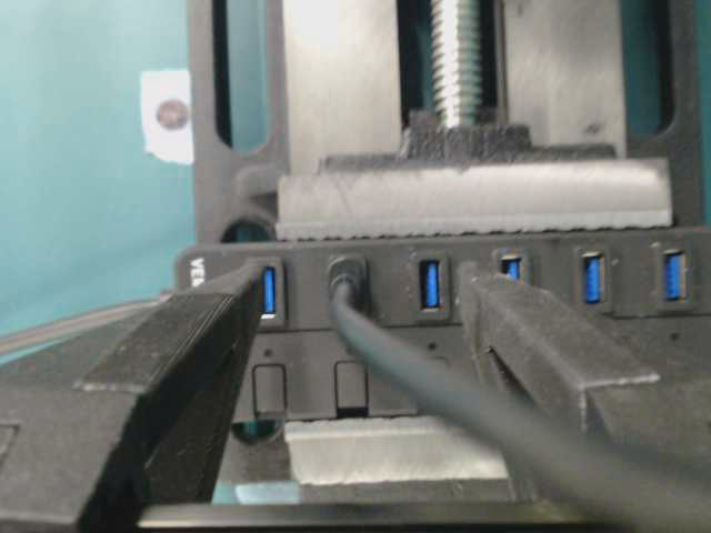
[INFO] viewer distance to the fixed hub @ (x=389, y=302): 18.2 centimeters
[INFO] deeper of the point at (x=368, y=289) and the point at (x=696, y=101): the point at (x=696, y=101)
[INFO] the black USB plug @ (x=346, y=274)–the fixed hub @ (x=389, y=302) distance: 1.3 centimeters
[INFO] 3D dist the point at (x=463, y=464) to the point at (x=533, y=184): 7.3 centimeters
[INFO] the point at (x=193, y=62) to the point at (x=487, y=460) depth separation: 4.6 centimeters
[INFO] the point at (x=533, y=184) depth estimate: 18.3 centimeters
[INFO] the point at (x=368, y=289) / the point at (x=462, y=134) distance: 4.8 centimeters
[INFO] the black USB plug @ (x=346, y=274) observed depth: 17.9 centimeters
